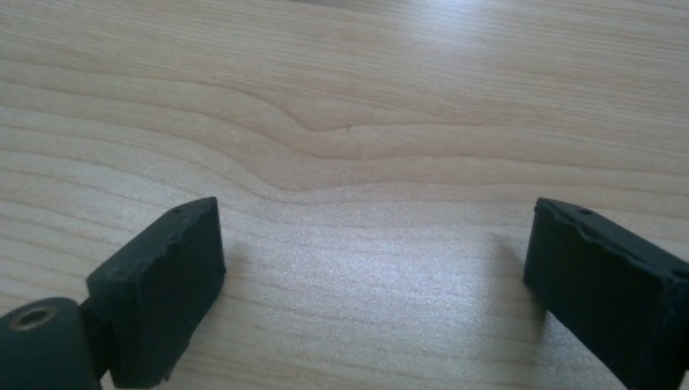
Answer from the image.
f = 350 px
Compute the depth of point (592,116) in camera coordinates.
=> 12.7 centimeters
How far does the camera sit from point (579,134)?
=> 12.3 centimeters
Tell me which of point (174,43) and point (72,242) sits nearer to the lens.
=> Point (72,242)
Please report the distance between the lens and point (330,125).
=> 12.5 centimeters
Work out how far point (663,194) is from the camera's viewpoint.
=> 11.3 centimeters
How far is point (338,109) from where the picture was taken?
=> 12.8 centimeters
